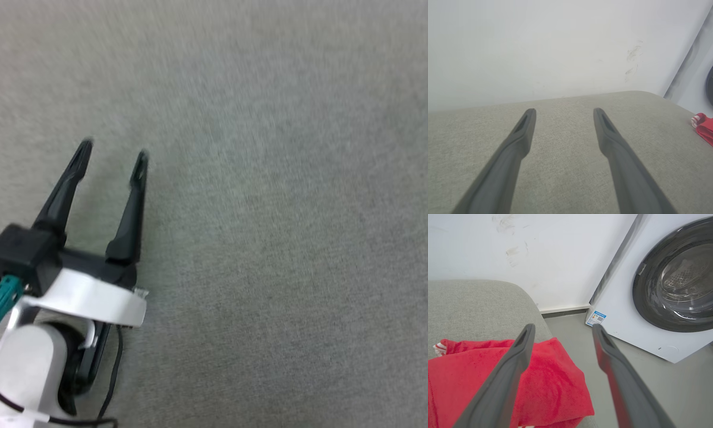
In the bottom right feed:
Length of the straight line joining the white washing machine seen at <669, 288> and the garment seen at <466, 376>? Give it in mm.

roughly 714 mm

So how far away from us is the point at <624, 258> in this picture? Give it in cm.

roughly 57.5 cm

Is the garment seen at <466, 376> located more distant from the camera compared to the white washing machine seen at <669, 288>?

no

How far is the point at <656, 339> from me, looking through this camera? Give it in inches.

roughly 31.7 in

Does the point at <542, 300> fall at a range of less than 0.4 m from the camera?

no

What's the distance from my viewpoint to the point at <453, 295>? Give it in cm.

roughly 28.2 cm

